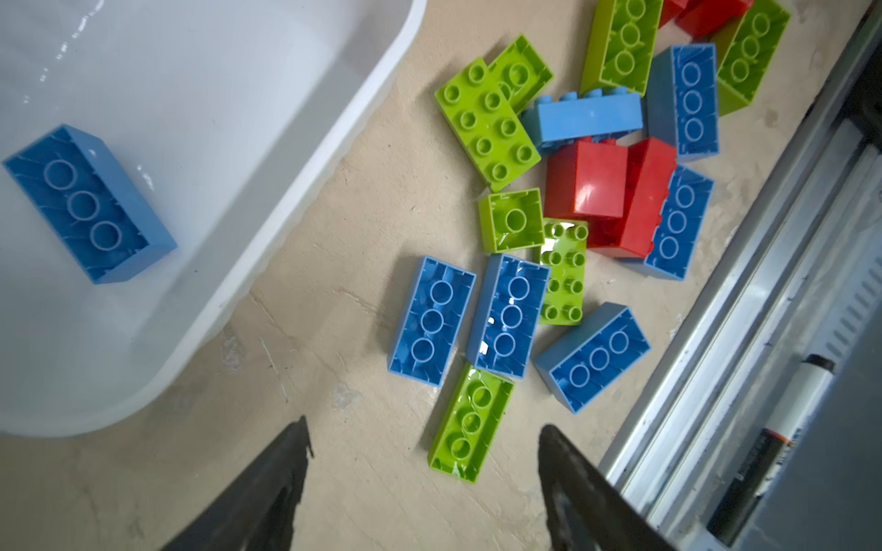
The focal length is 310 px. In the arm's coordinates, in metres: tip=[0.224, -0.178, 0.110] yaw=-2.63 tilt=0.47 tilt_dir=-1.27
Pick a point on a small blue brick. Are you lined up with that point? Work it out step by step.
Small blue brick: at (442, 285)
Going straight down, the gripper lands at: (405, 360)
Gap right in the picture ≈ 0.020 m
Gap up in the picture ≈ 0.040 m
Picture right, in the arm's axes = (cos(yaw), sin(yaw)) = (cos(-2.63), sin(-2.63)) = (-0.872, -0.490)
Picture up, in the arm's axes = (-sin(yaw), cos(yaw)) = (0.490, -0.872)
Move = gap right × picture right + gap up × picture up = 0.020 × (-0.872, -0.490) + 0.040 × (0.490, -0.872) = (0.002, -0.045) m
New position = tip + move = (0.224, -0.178) + (0.002, -0.045) = (0.226, -0.223) m
Distance to move = √(0.002² + (-0.045)²) = 0.045 m
Lined up (within 0.02 m)? 0.045 ≥ 0.02, so no
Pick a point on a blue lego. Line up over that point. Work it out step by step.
Blue lego: at (602, 347)
Going straight down, the gripper lands at: (405, 360)
Gap right in the picture ≈ 0.123 m
Gap up in the picture ≈ 0.003 m
Picture right, in the arm's axes = (cos(yaw), sin(yaw)) = (cos(-2.63), sin(-2.63)) = (-0.872, -0.490)
Picture up, in the arm's axes = (-sin(yaw), cos(yaw)) = (0.490, -0.872)
Move = gap right × picture right + gap up × picture up = 0.123 × (-0.872, -0.490) + 0.003 × (0.490, -0.872) = (-0.106, -0.063) m
New position = tip + move = (0.224, -0.178) + (-0.106, -0.063) = (0.118, -0.241) m
Distance to move = √((-0.106)² + (-0.063)²) = 0.123 m
Lined up already (within 0.02 m)? 0.123 ≥ 0.02, so no
